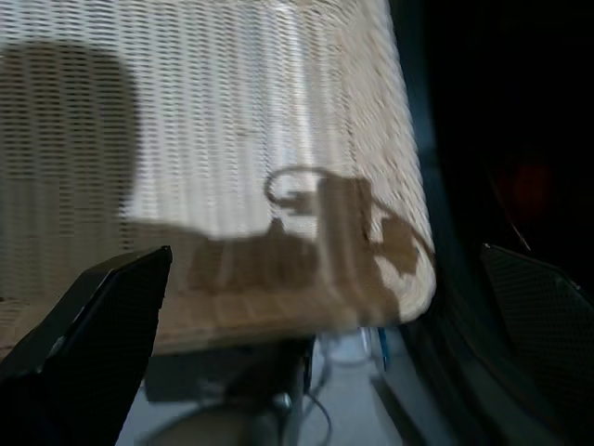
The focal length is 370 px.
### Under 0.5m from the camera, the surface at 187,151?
yes

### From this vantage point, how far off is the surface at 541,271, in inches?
roughly 3.3in

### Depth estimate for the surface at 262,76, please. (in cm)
roughly 33.4cm

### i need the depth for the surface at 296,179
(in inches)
roughly 13.1in

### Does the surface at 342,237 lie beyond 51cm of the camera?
no

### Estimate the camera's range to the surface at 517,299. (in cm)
roughly 9.3cm

